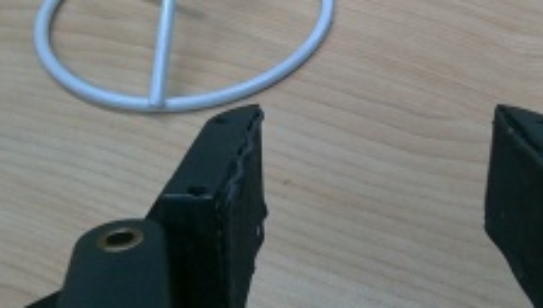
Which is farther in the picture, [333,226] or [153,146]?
[153,146]

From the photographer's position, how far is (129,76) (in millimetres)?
224

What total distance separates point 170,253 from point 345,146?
0.406 ft

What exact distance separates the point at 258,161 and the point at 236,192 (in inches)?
0.71

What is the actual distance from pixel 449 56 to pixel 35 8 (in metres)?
0.195

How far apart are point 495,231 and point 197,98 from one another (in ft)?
0.440

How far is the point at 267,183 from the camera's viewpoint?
185 mm

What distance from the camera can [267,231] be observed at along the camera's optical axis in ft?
0.568

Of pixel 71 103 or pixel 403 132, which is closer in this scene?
pixel 403 132

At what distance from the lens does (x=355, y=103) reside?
20.4 centimetres

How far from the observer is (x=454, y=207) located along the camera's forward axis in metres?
0.171

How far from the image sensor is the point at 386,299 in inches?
6.11

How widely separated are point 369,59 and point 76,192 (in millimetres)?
123

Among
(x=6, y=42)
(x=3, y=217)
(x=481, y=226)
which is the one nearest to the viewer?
(x=481, y=226)

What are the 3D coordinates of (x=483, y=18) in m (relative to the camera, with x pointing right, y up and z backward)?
(0.098, 0.062, -0.229)

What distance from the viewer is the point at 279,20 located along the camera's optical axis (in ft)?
0.784

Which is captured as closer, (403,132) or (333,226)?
(333,226)

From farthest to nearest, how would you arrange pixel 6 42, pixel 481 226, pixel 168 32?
pixel 6 42 → pixel 168 32 → pixel 481 226

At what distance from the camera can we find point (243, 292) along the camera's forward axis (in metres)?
0.085

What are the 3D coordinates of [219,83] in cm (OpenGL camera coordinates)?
(-2.1, 2.9, -21.7)

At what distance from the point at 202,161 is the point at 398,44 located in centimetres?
16.1

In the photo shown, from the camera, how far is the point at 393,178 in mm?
181

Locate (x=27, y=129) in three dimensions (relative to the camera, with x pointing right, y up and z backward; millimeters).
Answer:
(-91, 10, -210)
